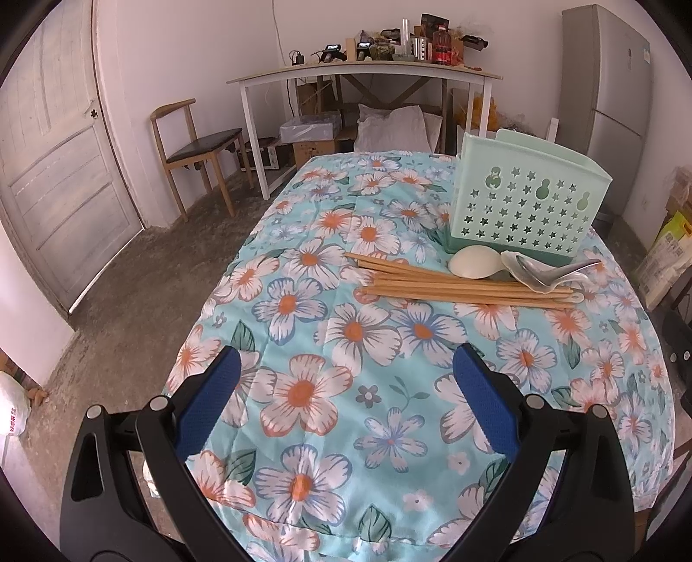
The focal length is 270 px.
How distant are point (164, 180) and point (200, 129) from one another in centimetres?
43.5

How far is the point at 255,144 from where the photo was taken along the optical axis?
120.3 cm

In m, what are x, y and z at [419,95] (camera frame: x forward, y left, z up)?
(1.657, -0.557, 1.384)

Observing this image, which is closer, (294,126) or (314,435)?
(314,435)

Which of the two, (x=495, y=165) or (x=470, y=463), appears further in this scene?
(x=495, y=165)

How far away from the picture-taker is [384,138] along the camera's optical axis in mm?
1360

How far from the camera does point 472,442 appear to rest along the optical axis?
0.464ft

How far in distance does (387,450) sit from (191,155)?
1418mm

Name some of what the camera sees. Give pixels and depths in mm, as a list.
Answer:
- floral turquoise tablecloth (346, 402): 172 mm

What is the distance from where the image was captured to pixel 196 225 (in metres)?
1.303

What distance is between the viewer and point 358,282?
0.252m

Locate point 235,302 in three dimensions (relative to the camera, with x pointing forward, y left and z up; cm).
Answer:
(24.1, 10.8, -2.6)

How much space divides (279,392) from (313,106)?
192.6 cm

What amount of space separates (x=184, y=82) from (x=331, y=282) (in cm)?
175.2

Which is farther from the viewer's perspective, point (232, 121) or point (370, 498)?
point (232, 121)

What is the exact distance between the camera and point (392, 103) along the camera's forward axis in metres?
1.605

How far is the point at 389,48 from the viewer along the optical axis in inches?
37.53

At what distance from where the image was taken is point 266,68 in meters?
1.715
